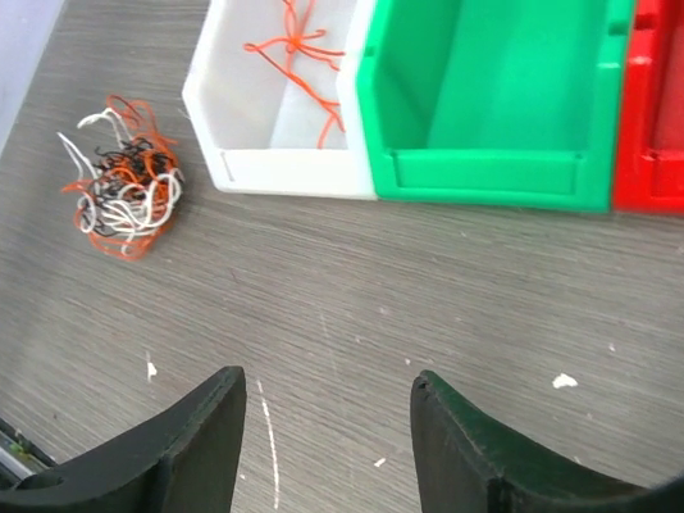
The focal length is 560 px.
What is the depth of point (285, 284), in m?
0.365
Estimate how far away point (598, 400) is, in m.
0.263
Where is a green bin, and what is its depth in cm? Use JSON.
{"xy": [491, 73], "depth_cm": 32.6}
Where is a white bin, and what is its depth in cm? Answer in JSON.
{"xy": [256, 116], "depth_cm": 38.1}
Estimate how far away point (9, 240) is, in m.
0.532
